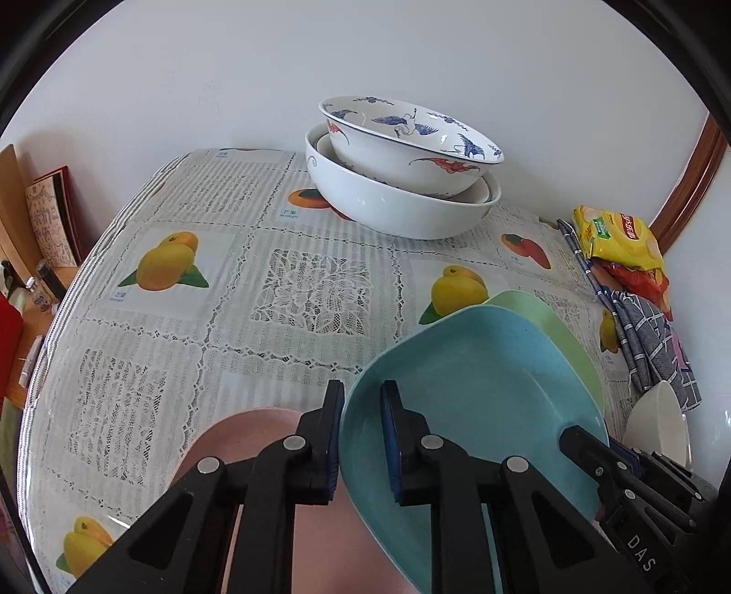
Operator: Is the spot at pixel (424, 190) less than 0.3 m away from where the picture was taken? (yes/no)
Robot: yes
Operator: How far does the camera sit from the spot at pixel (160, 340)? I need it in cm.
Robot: 15.3 cm
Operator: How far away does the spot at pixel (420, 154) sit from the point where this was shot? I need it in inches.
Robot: 6.7 in
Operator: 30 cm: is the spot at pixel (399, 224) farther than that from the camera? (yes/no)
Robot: no
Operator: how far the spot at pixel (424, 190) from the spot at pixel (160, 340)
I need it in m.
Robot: 0.222 m
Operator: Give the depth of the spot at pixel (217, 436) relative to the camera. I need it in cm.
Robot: 11.4 cm
